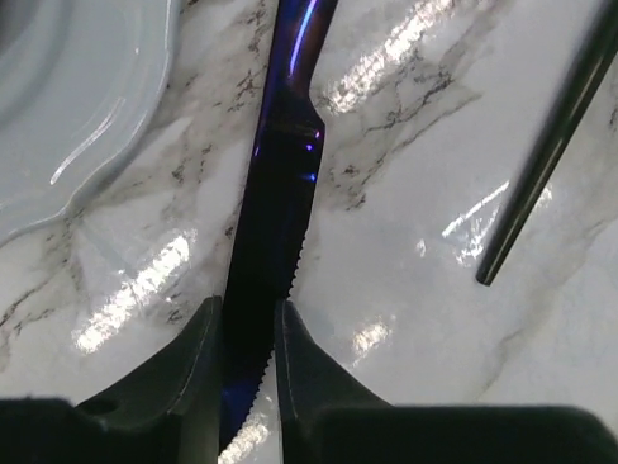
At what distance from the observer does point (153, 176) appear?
0.466ft

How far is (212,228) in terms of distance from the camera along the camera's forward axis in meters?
0.146

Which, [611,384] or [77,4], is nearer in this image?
[77,4]

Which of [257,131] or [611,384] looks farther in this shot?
[611,384]

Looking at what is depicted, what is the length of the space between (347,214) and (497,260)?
0.155 ft

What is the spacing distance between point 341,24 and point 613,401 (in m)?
0.148

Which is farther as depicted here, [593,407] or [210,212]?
[593,407]

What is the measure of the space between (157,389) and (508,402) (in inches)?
5.06

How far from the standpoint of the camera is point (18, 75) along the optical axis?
0.402ft

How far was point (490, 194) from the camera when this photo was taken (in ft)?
0.493

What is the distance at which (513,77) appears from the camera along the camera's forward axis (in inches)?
5.68

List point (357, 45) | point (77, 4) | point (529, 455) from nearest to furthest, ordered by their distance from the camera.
point (529, 455)
point (77, 4)
point (357, 45)

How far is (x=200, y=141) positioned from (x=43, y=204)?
0.149 ft

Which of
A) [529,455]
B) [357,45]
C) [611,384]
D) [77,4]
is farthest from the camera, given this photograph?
[611,384]

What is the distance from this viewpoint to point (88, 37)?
0.119m

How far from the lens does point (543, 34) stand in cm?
14.3

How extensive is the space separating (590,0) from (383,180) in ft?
0.241

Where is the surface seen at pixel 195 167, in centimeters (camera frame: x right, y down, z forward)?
(-3.3, -1.8, 14.2)

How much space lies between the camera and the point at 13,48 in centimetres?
12.2

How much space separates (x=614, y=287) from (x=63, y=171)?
165mm

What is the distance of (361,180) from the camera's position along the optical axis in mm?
147

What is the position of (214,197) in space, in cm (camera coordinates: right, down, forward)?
(-2.8, -1.0, 14.4)

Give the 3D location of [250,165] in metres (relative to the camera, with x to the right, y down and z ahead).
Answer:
(-0.017, -0.019, 0.143)
